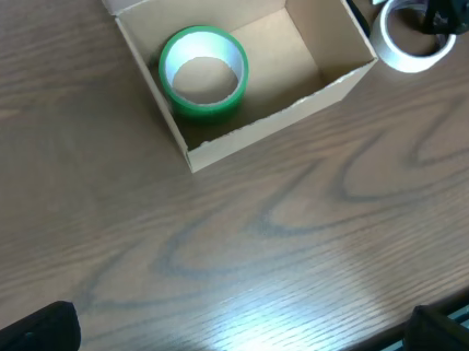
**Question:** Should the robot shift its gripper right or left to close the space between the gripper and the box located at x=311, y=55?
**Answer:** right

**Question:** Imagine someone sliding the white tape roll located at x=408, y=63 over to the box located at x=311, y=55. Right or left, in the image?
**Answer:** left

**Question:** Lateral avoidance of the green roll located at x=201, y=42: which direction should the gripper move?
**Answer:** right

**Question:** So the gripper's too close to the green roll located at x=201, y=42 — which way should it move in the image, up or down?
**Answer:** down

